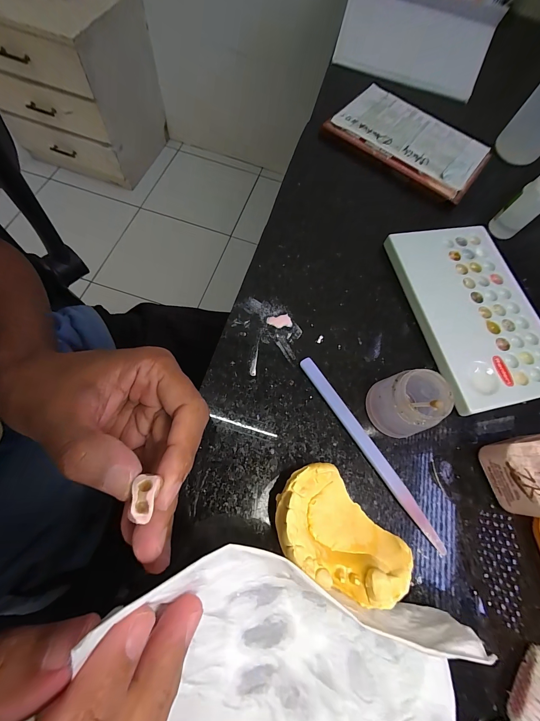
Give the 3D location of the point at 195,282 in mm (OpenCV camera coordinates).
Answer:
(-362, -372, 1377)

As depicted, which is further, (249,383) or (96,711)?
(249,383)

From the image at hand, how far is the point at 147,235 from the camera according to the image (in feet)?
4.17

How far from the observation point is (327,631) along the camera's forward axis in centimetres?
14.3

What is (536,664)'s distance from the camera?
14.9 centimetres

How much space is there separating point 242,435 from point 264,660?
109 mm

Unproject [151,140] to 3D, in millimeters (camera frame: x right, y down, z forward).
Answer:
(-500, -920, 1203)

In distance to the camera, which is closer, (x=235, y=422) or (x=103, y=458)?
(x=103, y=458)

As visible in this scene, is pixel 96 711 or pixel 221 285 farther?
pixel 221 285

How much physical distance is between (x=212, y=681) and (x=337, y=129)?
0.42m

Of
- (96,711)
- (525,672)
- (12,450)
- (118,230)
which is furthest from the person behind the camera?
(118,230)

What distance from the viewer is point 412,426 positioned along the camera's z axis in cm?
17.0

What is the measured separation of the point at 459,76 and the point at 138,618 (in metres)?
0.82

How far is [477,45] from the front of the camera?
1.520 feet

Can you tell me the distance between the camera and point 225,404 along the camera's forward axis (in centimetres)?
18.7

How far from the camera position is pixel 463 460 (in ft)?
0.63

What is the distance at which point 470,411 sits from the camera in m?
0.19

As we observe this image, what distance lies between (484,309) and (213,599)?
261 millimetres

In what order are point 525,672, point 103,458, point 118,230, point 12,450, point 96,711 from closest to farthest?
point 96,711, point 103,458, point 525,672, point 12,450, point 118,230

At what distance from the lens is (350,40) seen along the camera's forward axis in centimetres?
46.3

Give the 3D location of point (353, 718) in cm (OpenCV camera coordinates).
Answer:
(3.8, 16.5, 13.1)

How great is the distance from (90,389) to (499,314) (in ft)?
0.94

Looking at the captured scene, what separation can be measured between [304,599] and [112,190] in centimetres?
158.5
